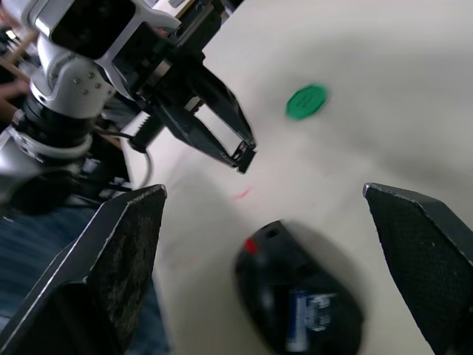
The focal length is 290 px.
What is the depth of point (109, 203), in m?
0.07
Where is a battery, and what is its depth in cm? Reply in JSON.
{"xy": [301, 317], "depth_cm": 16.6}
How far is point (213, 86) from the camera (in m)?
0.17
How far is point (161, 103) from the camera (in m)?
0.18
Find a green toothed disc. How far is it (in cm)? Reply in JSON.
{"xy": [306, 101], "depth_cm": 31.0}
